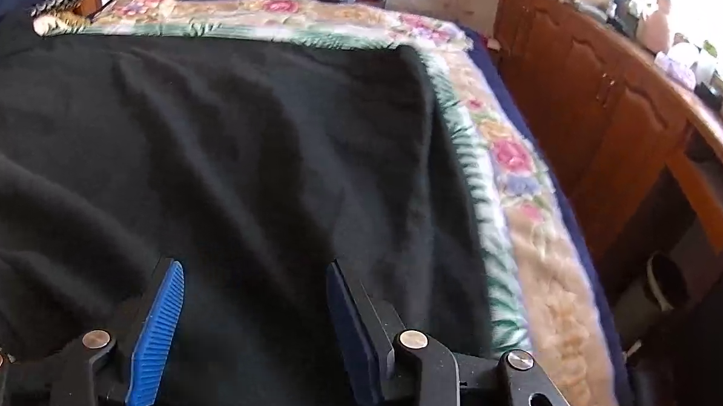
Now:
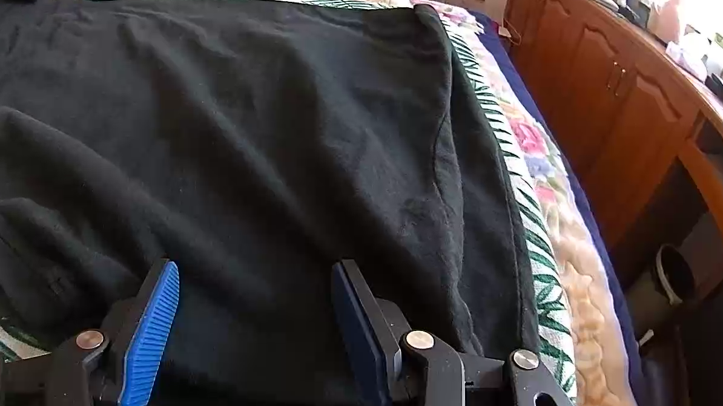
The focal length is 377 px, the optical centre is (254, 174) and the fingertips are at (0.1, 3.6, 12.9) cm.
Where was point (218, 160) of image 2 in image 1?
[209, 214]
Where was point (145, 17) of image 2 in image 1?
[137, 57]
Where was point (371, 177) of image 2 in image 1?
[347, 233]
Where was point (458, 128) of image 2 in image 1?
[433, 175]
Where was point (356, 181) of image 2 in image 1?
[333, 236]
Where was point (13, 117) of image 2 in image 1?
[11, 169]
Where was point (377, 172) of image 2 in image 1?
[353, 228]
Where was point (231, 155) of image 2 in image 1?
[219, 209]
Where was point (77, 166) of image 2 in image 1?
[73, 219]
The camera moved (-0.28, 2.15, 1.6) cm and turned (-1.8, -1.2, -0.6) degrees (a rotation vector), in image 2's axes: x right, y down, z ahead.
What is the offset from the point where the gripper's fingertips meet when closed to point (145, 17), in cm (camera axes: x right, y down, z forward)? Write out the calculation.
Same point in image 1: (137, 57)
Lens distortion: too large to triangulate
Depth ~ 29.5 cm
Right of the camera ~ -9.4 cm
Down from the camera ~ -13.6 cm
Offset = (right, down, depth) - fingertips = (-9.4, -13.6, 29.5) - (0.1, 3.6, 12.9) = (-9.5, -17.2, 16.6) cm
Between the fingers? no
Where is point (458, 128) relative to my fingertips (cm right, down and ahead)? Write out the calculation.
Same point in image 1: (433, 175)
Lens distortion: too large to triangulate
Depth ~ 17.6 cm
Right of the camera ~ 10.7 cm
Down from the camera ~ -2.4 cm
Offset = (right, down, depth) - fingertips = (10.7, -2.4, 17.6) - (0.1, 3.6, 12.9) = (10.6, -6.0, 4.7) cm
Between the fingers? no
